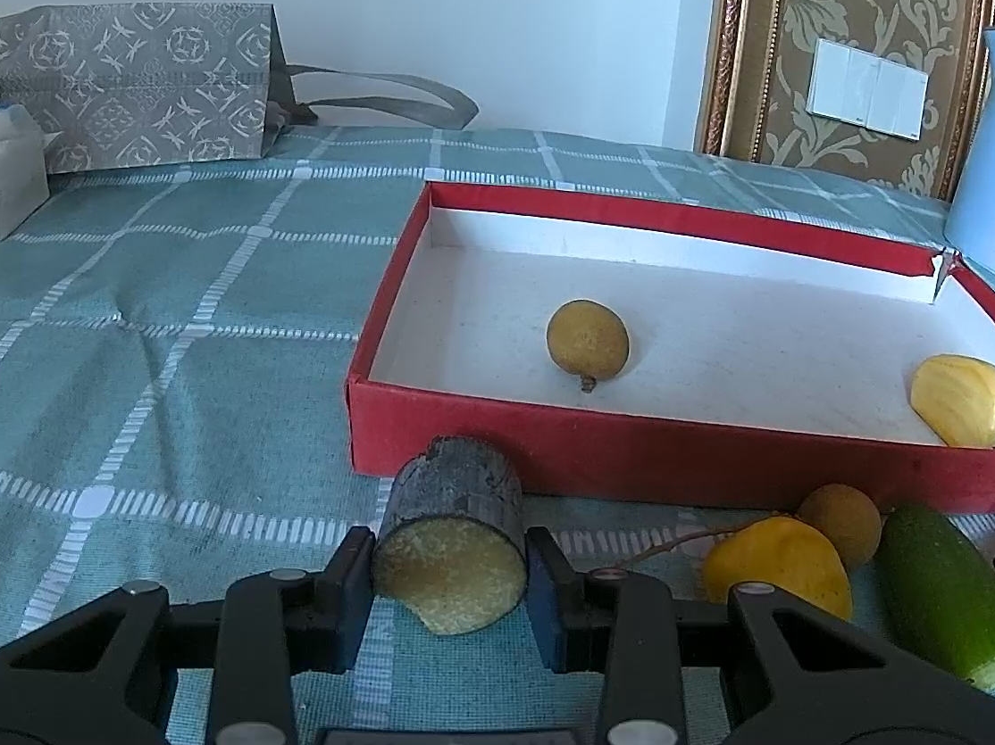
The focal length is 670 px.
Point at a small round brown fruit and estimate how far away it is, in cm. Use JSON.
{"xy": [586, 335], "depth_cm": 23.2}
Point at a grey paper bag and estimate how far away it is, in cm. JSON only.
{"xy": [139, 85], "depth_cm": 41.8}
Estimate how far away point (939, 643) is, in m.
0.126
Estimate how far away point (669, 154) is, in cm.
57.4
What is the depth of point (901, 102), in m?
0.622
